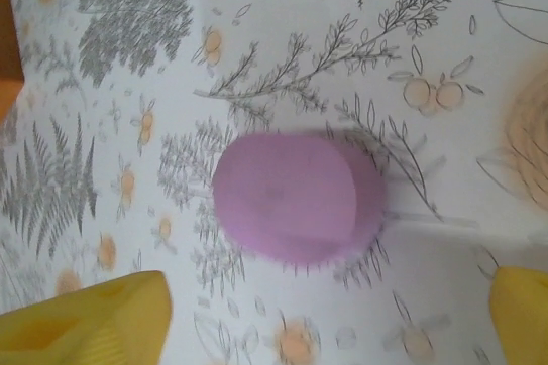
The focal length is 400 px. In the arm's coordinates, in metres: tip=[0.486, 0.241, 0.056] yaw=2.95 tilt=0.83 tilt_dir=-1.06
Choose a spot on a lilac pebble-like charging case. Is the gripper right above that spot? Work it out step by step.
Lilac pebble-like charging case: at (298, 198)
Going straight down, the gripper lands at: (399, 267)
Error right in the picture ≈ -0.018 m
Error up in the picture ≈ 0.022 m
Picture right, in the arm's axes = (cos(yaw), sin(yaw)) = (cos(2.95), sin(2.95)) = (-0.982, 0.190)
Picture up, in the arm's axes = (-sin(yaw), cos(yaw)) = (-0.190, -0.982)
Move = error right × picture right + error up × picture up = -0.018 × (-0.982, 0.190) + 0.022 × (-0.190, -0.982) = (0.013, -0.025) m
New position = tip + move = (0.486, 0.241) + (0.013, -0.025) = (0.499, 0.216) m
Length of the move = √(0.013² + (-0.025)²) = 0.028 m
Lined up (within 0.02 m)? 0.028 ≥ 0.02, so no
